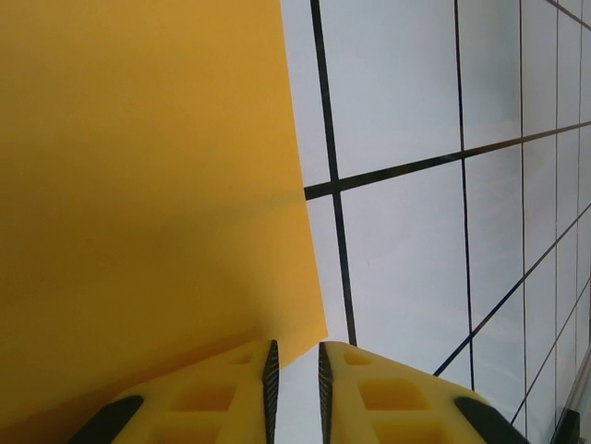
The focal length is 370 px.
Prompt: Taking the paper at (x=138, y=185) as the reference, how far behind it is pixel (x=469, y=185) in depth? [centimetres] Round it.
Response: About 12 centimeters

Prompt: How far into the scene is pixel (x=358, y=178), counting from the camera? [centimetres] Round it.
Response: About 13 centimeters

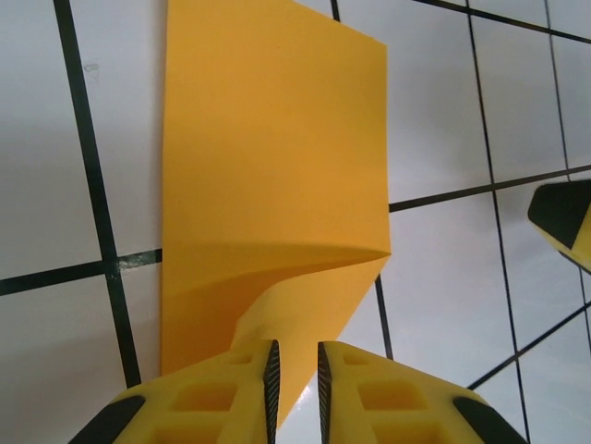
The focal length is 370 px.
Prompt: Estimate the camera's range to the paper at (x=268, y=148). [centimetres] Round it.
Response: About 13 centimeters

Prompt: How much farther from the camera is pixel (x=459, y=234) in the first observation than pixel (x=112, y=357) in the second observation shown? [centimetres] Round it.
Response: 8 centimeters

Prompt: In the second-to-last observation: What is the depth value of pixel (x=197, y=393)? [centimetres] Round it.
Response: About 7 centimeters

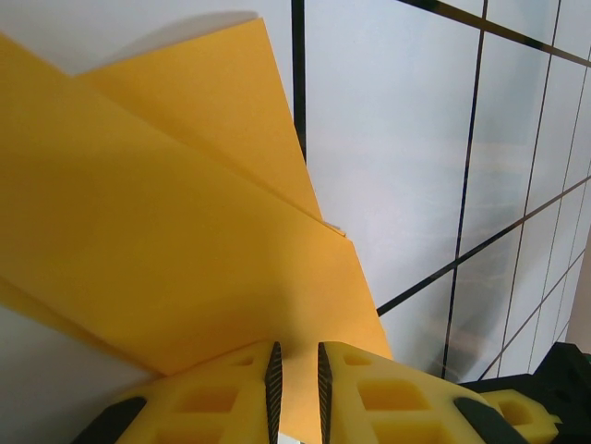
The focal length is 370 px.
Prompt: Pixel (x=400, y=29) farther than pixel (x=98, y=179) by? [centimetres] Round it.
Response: About 5 centimeters

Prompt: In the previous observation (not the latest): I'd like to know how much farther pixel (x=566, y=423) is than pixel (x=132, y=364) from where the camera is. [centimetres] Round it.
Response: About 14 centimeters

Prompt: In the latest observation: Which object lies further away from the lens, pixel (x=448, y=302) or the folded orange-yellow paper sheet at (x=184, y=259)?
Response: Pixel (x=448, y=302)

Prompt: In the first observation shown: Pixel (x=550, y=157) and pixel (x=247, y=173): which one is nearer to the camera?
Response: Pixel (x=247, y=173)

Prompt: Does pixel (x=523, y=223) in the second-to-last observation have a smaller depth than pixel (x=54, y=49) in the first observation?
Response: No

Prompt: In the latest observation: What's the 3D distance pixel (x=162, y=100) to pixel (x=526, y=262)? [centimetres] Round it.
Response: About 28 centimeters

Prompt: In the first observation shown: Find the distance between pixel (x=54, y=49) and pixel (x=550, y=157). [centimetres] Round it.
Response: About 36 centimeters

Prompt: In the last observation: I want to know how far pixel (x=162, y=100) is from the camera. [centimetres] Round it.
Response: About 6 centimeters

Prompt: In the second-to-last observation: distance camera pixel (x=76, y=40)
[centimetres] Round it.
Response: About 10 centimeters

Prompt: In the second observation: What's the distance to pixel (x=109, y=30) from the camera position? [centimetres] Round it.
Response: About 11 centimeters

